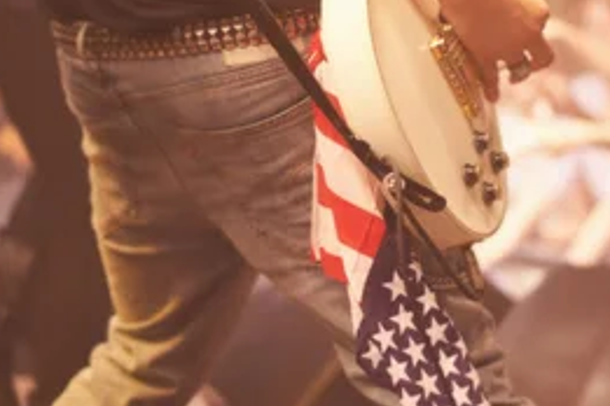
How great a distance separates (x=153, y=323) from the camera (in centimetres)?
184

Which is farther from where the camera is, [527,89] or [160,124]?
[527,89]

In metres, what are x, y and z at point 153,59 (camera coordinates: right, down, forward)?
(-0.17, -0.17, 1.60)

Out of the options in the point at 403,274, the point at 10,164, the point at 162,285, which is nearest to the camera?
the point at 403,274

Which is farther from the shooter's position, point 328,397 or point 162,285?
point 328,397

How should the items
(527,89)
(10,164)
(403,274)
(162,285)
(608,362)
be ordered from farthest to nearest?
1. (10,164)
2. (527,89)
3. (608,362)
4. (162,285)
5. (403,274)

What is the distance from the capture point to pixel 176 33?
1.58 metres

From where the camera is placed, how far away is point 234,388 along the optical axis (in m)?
3.02

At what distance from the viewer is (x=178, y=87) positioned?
1.57 m

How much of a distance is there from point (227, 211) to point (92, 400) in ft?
1.35

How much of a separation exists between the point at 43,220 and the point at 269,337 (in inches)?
21.3

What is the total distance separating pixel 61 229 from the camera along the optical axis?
2903 millimetres

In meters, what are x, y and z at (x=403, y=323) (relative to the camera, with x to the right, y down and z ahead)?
(0.11, 0.13, 1.48)

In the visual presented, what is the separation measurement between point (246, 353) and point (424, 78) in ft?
5.33

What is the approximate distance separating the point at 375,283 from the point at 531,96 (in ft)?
7.56

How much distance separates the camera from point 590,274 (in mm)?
2967

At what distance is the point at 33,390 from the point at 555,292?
112 cm

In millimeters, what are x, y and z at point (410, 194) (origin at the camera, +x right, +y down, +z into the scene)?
(110, -8, 1440)

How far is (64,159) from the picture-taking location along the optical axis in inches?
112

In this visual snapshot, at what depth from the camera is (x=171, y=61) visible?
62.2 inches

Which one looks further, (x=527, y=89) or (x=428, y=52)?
(x=527, y=89)

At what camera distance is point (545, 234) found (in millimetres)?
3706

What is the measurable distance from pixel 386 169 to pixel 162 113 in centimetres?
31
